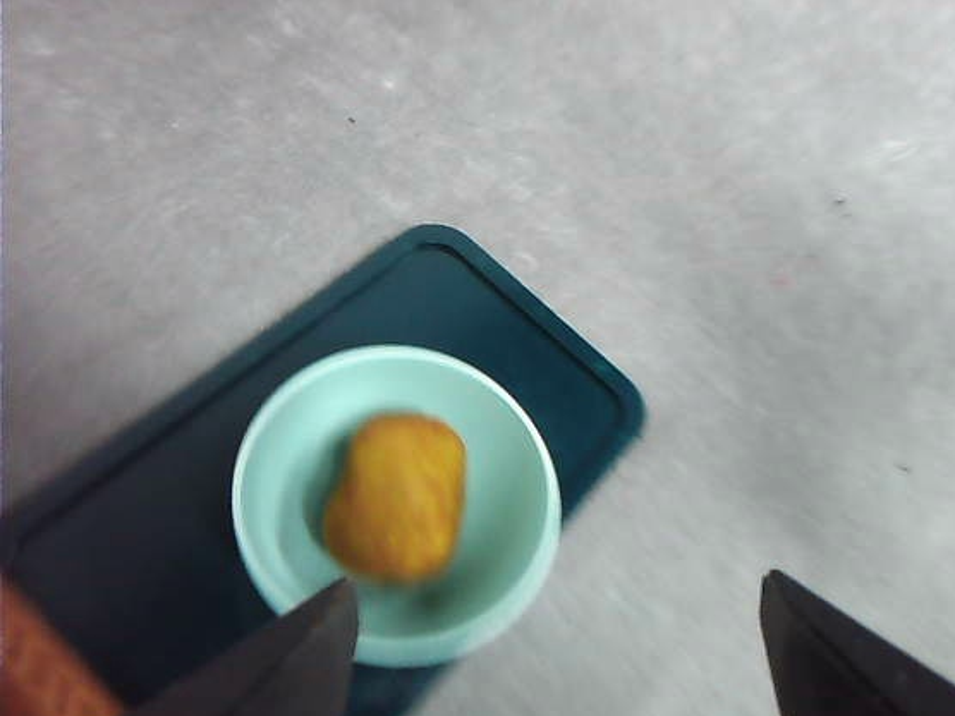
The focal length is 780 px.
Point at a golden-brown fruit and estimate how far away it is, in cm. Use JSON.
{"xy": [395, 503], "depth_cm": 30.3}
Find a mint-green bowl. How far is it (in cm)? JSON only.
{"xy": [490, 579], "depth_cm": 31.6}
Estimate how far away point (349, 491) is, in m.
0.308
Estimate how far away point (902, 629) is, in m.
0.408
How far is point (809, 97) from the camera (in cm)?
58.7
